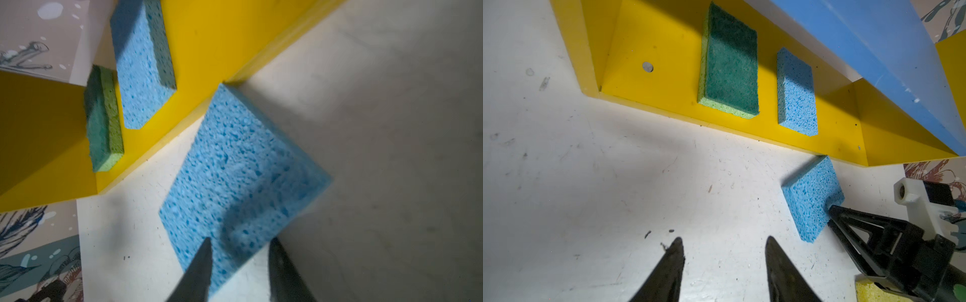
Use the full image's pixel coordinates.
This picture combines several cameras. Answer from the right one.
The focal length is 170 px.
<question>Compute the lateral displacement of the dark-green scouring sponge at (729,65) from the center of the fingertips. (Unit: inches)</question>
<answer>right: 0.4 in</answer>
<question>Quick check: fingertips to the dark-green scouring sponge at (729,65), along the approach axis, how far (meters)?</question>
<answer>approx. 0.147 m</answer>
